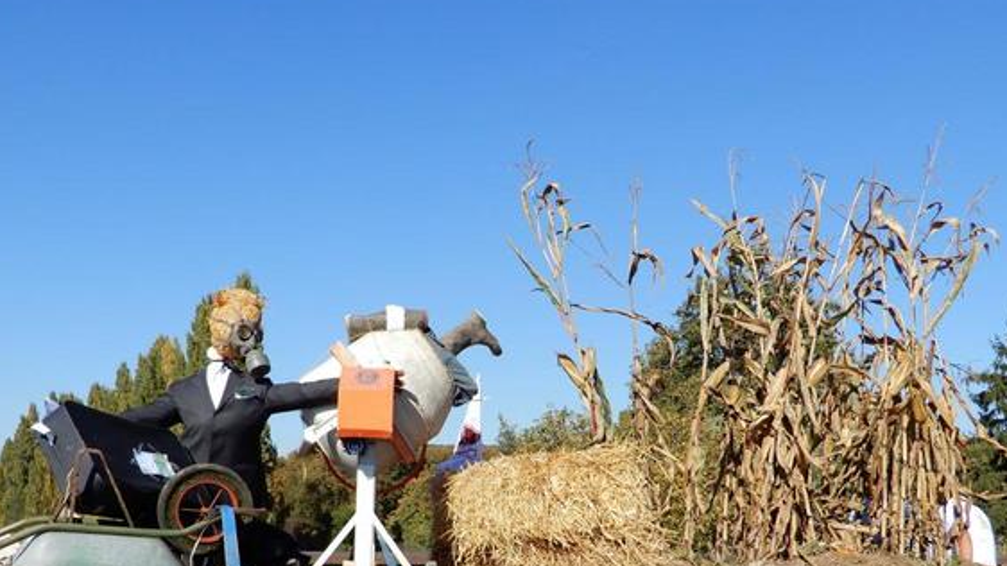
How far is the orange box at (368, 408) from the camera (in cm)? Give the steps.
Edge pixels: (368, 367), (368, 441)
True size ≈ 32.9 cm
Size in the image = 441 - 367 = 74 px
Focal length ≈ 1100 px
Depth = focal length * true size / size in the image = 1100 * 32.9 / 74 = 489.1 cm
